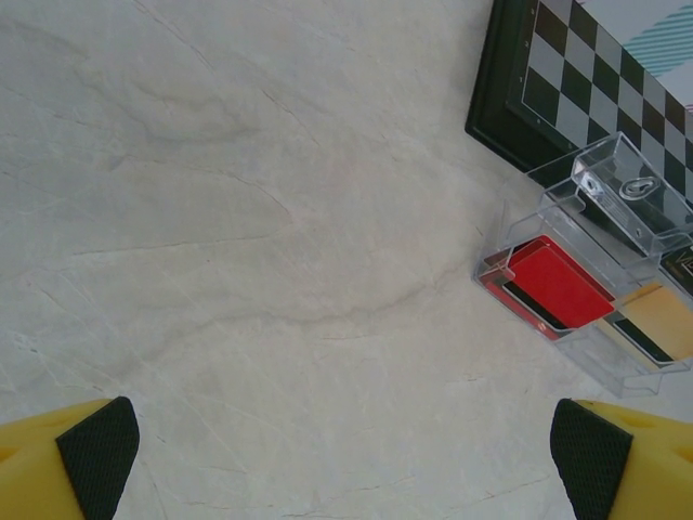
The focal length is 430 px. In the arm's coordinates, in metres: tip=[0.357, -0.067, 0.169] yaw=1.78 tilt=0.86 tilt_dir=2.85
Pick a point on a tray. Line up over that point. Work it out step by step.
Tray: pixel (606, 293)
Where the gripper would land: (200, 397)
Offset right in the picture ≈ 0.278 m
Offset up in the picture ≈ 0.070 m
Picture right, in the arm's axes = (cos(yaw), sin(yaw)) = (cos(1.78), sin(1.78)) = (-0.208, 0.978)
Picture up, in the arm's axes = (-sin(yaw), cos(yaw)) = (-0.978, -0.208)
Move = offset right × picture right + offset up × picture up = 0.278 × (-0.208, 0.978) + 0.070 × (-0.978, -0.208) = (-0.126, 0.257) m
Target = tip + move = (0.357, -0.067) + (-0.126, 0.257) = (0.231, 0.190) m
Length of the move = √((-0.126)² + 0.257²) = 0.286 m
Lined up already (within 0.02 m)? 0.286 ≥ 0.02, so no
